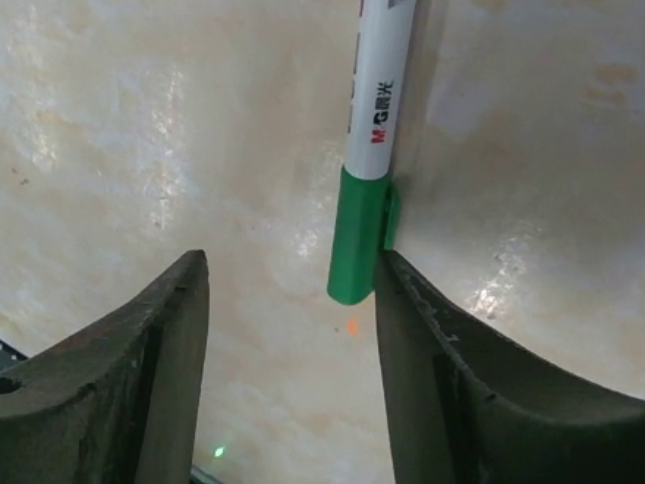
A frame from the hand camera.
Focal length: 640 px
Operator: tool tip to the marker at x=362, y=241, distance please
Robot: roughly 0.7 inches
